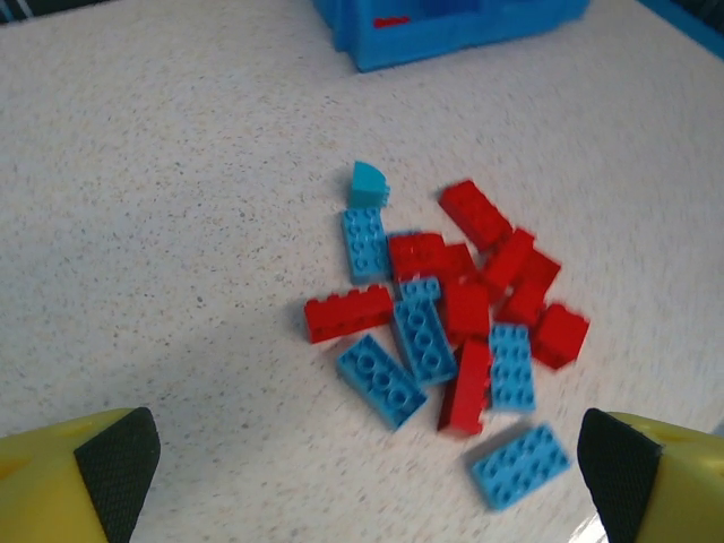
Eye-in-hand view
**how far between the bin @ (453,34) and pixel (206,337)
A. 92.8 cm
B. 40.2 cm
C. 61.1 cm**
B.

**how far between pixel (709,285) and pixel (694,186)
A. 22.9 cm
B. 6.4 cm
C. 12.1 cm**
C.

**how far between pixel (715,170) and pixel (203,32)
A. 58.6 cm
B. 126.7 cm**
A.

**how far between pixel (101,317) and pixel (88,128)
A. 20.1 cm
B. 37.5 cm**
A.

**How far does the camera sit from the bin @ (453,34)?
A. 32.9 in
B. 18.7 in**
B.

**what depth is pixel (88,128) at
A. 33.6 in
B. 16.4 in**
B.

